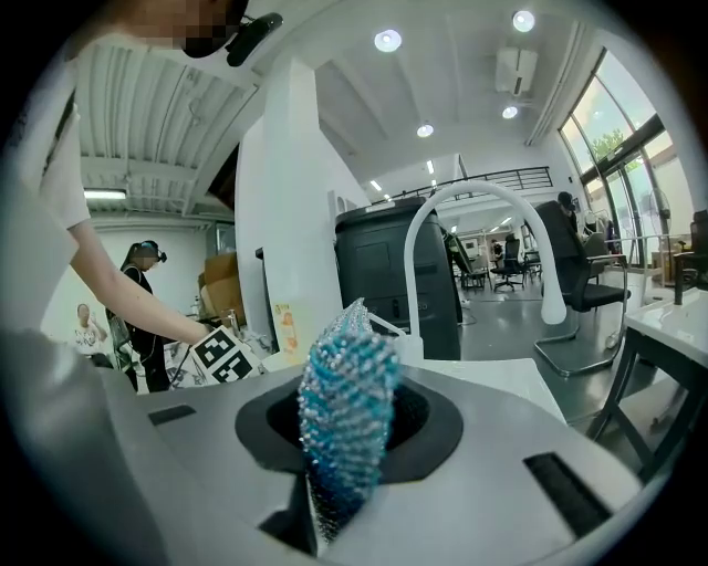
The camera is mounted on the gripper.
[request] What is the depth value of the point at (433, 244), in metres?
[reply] Close to 0.705 m.
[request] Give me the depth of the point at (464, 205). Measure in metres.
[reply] 4.387 m.
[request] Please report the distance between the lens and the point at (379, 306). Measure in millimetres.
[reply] 764 mm.
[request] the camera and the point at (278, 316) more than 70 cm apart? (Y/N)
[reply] N.
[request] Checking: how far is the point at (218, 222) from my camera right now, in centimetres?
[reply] 178.0 cm.
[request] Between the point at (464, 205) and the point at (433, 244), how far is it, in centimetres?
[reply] Approximately 527.4 cm.
